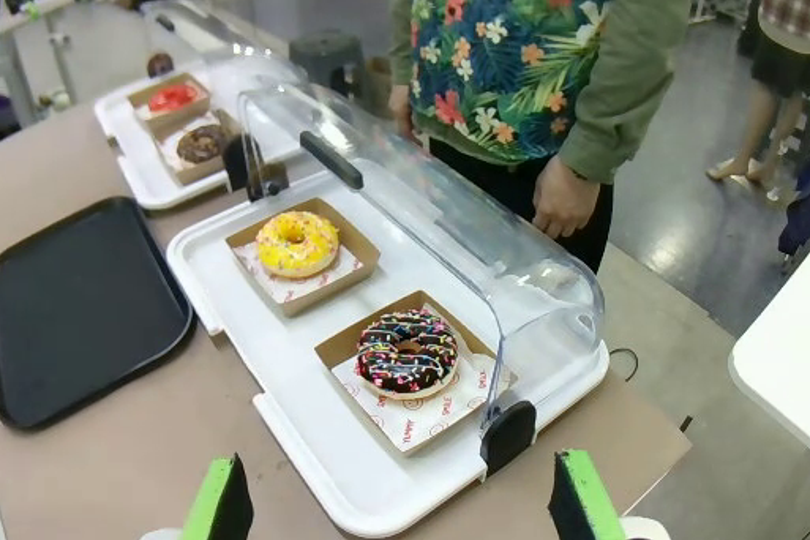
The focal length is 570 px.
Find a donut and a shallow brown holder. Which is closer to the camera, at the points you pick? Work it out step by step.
Donut: pixel (406, 360), depth ≈ 50.7 cm
Shallow brown holder: pixel (352, 239), depth ≈ 64.1 cm
Comparison: 50.7 < 64.1
Closer: donut
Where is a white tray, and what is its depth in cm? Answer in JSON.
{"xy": [375, 488], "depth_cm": 45.2}
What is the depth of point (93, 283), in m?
0.629
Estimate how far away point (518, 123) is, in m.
0.761
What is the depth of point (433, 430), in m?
0.476
